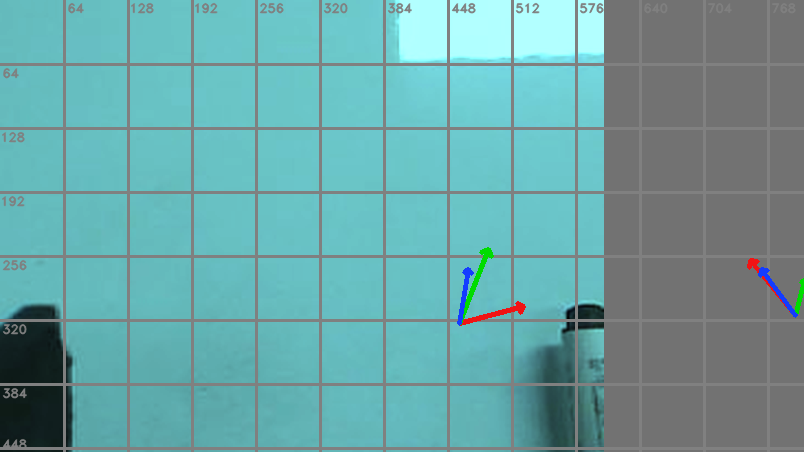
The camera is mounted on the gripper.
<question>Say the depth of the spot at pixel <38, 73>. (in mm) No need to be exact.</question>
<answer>Looks like 375 mm.</answer>
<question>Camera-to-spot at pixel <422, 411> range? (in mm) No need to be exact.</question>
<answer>Close to 346 mm.</answer>
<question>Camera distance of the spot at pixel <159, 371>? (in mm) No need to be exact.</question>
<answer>Close to 352 mm.</answer>
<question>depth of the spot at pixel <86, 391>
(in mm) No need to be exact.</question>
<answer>The camera is 351 mm from the spot at pixel <86, 391>.</answer>
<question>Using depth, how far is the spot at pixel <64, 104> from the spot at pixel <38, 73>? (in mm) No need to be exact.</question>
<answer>~15 mm</answer>
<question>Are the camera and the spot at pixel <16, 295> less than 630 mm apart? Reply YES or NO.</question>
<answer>YES</answer>
